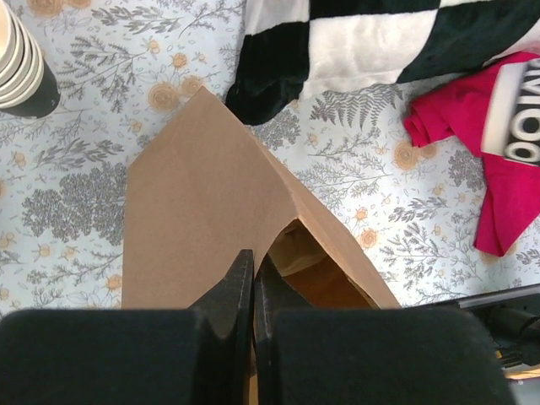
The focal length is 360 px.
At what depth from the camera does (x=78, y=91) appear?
45.3 cm

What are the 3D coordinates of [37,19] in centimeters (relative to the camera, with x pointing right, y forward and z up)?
(-29.0, 44.2, 22.8)

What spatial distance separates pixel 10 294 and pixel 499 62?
28.95 inches

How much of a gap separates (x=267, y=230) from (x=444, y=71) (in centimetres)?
52.6

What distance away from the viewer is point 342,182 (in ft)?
1.769

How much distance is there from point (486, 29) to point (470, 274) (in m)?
0.365

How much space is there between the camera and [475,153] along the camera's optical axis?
58.8 cm

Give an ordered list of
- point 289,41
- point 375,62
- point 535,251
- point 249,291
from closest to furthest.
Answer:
point 249,291 < point 289,41 < point 375,62 < point 535,251

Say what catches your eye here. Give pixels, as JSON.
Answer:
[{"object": "brown paper bag", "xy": [189, 219]}]

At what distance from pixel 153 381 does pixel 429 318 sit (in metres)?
0.025

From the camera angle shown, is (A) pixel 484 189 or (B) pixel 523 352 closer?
(B) pixel 523 352

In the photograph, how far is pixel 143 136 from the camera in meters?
0.472

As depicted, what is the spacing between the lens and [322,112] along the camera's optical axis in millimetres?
533

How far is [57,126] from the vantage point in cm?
44.7

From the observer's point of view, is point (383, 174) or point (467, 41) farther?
point (383, 174)

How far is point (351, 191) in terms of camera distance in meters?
0.543

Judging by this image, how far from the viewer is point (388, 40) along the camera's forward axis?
42.0cm

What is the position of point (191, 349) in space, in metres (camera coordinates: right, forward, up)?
(-0.007, 0.033, -0.014)
